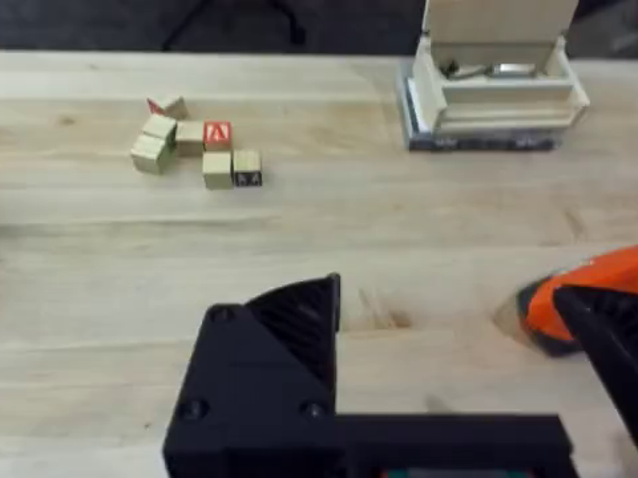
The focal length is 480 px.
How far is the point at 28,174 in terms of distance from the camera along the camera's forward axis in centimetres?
56.4

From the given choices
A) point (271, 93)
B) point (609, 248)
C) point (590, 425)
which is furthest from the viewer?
point (271, 93)

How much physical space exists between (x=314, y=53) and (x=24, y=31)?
1.148 meters

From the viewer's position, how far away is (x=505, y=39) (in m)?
0.591

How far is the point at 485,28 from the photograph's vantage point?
22.77 inches

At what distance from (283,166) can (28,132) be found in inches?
12.08

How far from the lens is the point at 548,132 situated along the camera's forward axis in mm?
587

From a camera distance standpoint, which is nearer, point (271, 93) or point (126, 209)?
point (126, 209)

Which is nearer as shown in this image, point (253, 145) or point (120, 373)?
point (120, 373)

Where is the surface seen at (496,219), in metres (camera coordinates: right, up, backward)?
(0.208, 0.022, -0.556)

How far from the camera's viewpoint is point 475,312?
1.627ft

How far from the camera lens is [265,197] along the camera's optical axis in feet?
1.833

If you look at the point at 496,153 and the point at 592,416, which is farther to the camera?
the point at 496,153

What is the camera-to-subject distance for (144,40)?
6.546 ft

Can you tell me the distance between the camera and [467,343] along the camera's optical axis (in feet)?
1.572

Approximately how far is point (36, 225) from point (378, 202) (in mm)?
371

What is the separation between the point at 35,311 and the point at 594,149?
677mm

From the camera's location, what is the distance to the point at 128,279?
501 mm

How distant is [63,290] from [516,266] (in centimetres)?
47.4

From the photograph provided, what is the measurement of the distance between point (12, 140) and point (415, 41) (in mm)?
1812

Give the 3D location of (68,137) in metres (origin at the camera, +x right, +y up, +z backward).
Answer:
(-0.298, 0.121, -0.595)

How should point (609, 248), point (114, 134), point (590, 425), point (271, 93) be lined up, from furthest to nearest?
point (271, 93) > point (114, 134) > point (609, 248) > point (590, 425)

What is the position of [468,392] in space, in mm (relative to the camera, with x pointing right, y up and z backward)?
(143, -147, -455)
